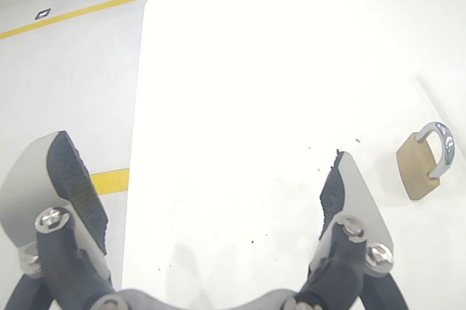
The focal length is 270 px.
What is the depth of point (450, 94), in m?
0.252
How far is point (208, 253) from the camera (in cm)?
22.2
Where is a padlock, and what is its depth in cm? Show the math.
Pixel: (418, 172)
Endpoints: (400, 176), (453, 141)
Span in pixels = √((453 − 400)² + (176 − 141)²) = 64 px
Actual span ≈ 4.9 cm
Depth = focal length × actual span ÷ span in pixels = 270 × 4.9 ÷ 64 = 20.7 cm
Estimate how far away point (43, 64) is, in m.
1.704
